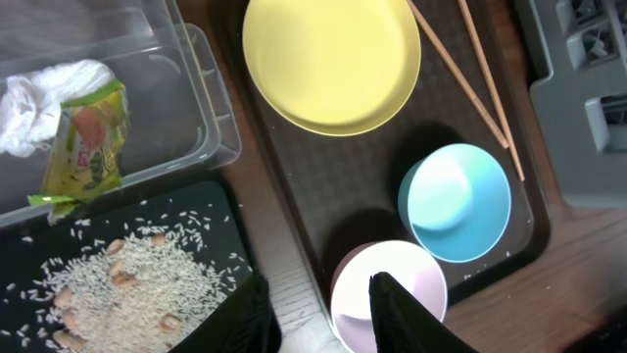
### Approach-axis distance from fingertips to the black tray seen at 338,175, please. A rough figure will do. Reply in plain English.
The remaining forward travel before the fingers are even with the black tray seen at 338,175 is 236 mm.

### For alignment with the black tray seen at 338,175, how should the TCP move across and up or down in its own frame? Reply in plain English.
To center the black tray seen at 338,175 on the tool axis, the gripper moves 24 mm to the right and 76 mm down.

